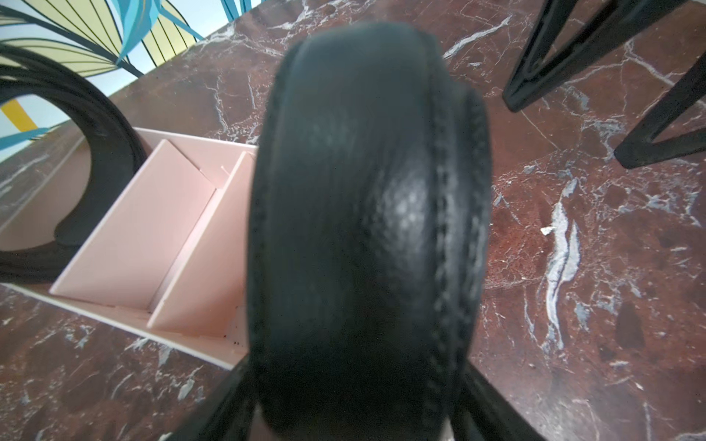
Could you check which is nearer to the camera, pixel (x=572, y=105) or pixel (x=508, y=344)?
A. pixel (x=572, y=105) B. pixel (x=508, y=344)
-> B.
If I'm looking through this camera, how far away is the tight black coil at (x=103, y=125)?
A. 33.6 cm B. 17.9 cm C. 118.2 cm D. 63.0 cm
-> B.
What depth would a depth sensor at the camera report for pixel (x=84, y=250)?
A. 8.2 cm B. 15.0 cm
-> B.
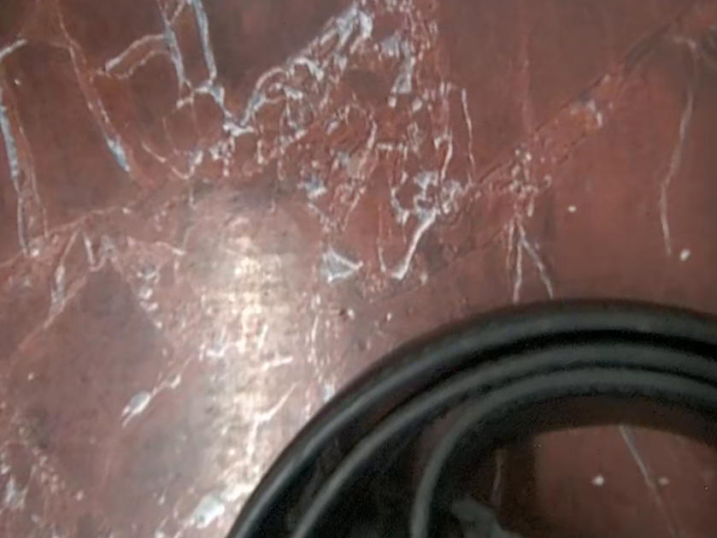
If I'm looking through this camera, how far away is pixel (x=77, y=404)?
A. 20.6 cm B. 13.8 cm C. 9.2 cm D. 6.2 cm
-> B.
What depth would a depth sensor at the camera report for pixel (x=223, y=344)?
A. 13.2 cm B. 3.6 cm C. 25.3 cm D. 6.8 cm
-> A.
